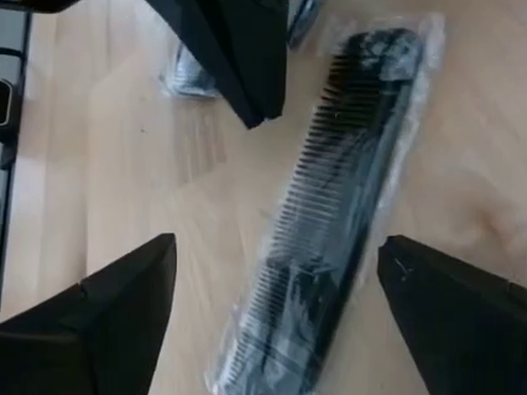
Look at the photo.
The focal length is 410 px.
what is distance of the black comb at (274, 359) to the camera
0.113 m

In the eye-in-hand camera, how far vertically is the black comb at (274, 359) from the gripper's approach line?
down 0.030 m

